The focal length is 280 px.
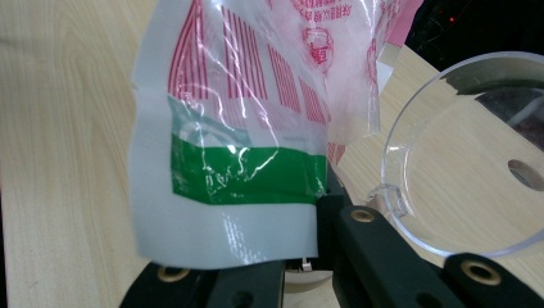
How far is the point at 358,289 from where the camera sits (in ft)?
0.22

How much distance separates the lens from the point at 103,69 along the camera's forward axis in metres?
0.30

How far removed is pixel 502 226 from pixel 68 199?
1.327ft

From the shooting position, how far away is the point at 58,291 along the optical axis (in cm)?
17.0

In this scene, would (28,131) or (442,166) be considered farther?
(442,166)

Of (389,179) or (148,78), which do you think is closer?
(148,78)

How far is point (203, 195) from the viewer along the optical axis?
2.48 inches

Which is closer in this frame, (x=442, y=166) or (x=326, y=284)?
(x=326, y=284)

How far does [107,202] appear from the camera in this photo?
0.21 meters

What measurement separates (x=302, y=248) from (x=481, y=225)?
11.91 inches

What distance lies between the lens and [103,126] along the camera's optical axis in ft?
0.83

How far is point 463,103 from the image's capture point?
0.432 feet

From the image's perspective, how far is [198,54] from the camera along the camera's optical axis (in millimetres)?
67

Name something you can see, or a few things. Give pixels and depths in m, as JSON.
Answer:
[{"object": "white-and-green strip", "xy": [244, 173], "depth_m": 0.066}]

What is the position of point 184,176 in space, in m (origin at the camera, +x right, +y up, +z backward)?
(-0.020, -0.005, -0.063)

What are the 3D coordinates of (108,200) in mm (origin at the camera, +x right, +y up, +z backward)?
(-124, -36, -212)

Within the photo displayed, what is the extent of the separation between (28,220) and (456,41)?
6.587 ft

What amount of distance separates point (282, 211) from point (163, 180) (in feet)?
0.10
